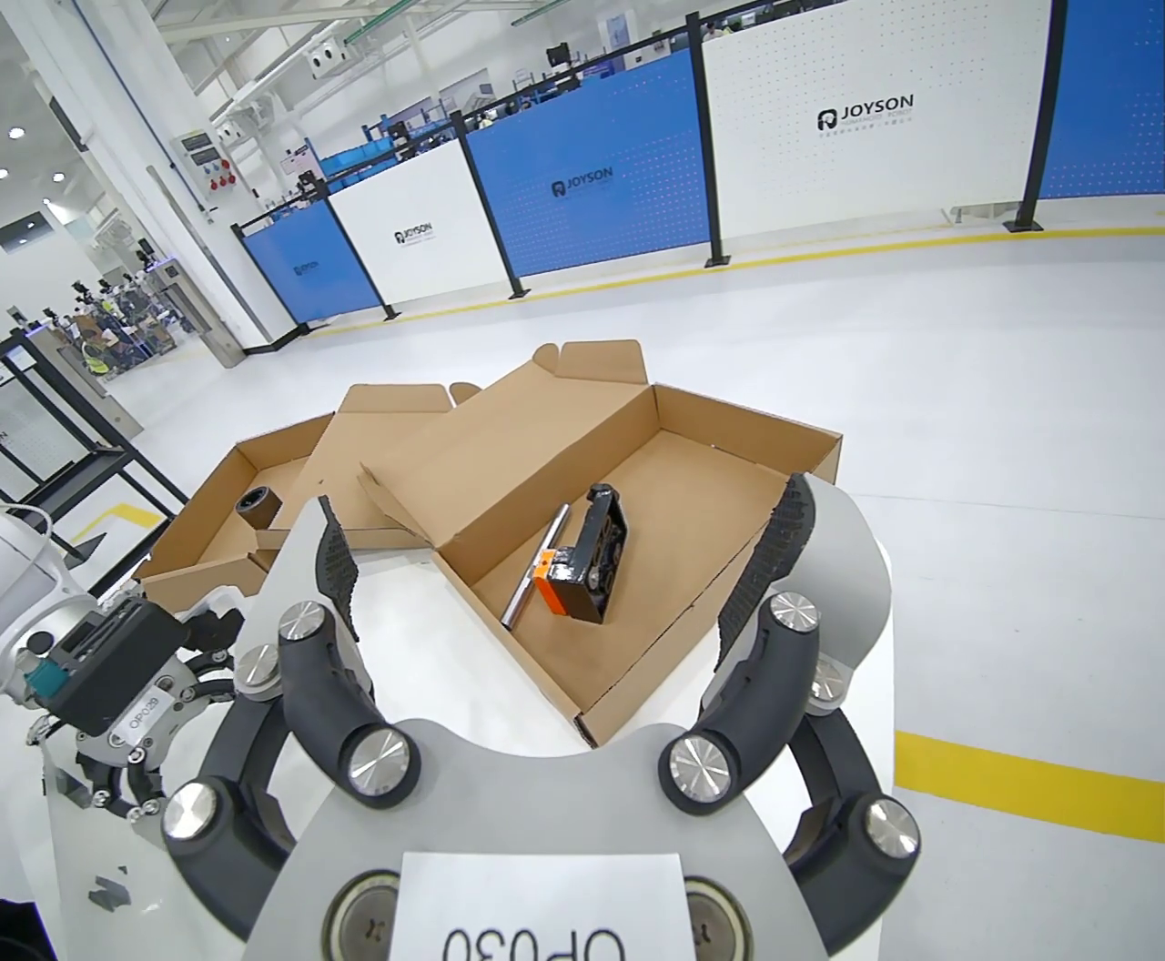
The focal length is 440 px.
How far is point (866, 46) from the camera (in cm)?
162.1
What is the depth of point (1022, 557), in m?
0.911
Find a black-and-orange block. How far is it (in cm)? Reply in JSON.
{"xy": [591, 556], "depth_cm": 36.2}
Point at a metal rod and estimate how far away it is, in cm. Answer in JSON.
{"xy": [520, 597], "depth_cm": 41.6}
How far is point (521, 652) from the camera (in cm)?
32.4
